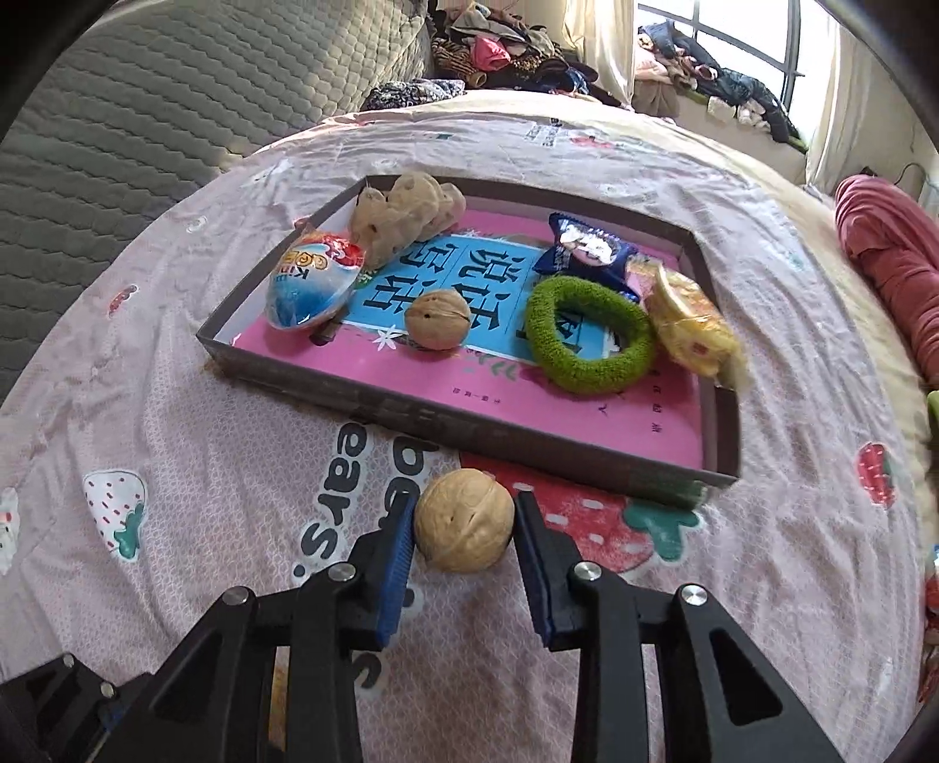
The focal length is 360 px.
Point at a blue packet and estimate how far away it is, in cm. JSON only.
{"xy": [589, 250], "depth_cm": 20.7}
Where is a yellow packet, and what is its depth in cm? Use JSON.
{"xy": [692, 321], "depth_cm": 14.3}
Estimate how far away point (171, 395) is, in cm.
18.3
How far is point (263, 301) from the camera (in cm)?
22.1
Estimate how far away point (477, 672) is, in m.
0.105
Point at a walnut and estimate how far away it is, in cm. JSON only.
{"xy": [464, 532], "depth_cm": 10.1}
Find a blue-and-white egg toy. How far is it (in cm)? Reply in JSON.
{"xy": [314, 281], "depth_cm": 17.5}
